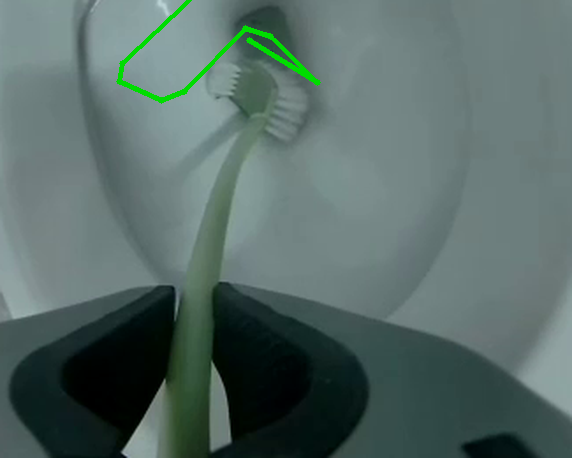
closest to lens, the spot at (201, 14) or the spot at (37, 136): The spot at (37, 136)
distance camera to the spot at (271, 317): 8.9 cm
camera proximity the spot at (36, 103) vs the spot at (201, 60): The spot at (36, 103)
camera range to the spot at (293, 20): 24.6 cm
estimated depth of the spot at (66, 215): 12.9 cm
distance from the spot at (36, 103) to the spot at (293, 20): 27.7 cm
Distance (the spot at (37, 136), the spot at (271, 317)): 16.9 cm
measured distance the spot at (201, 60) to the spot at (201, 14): 5.3 cm
